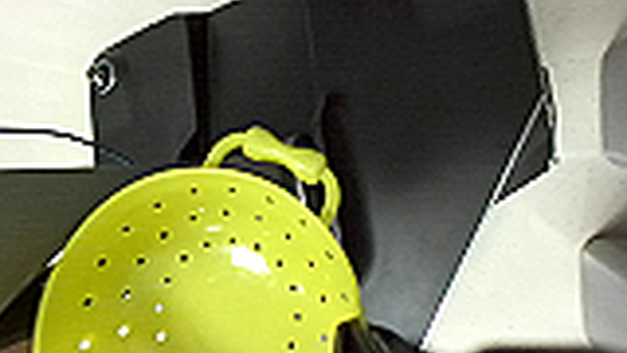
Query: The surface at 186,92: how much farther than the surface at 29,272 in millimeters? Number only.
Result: 343
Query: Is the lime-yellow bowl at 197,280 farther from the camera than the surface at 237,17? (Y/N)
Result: N.
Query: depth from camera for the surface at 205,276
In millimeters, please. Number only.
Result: 160
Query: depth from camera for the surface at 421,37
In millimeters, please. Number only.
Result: 392
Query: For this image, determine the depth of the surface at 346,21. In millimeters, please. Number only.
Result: 422
